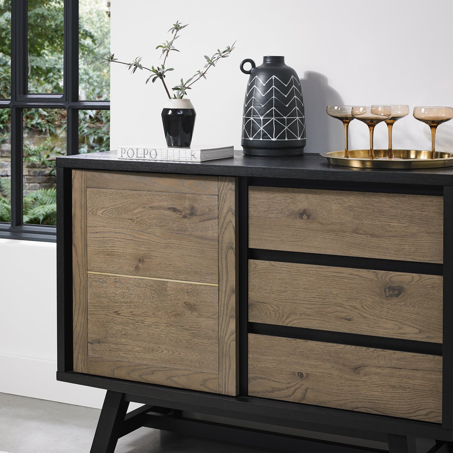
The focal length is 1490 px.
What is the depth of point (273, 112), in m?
4.031
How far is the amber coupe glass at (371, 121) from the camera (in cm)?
380.1
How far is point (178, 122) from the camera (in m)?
4.024
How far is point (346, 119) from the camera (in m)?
3.848
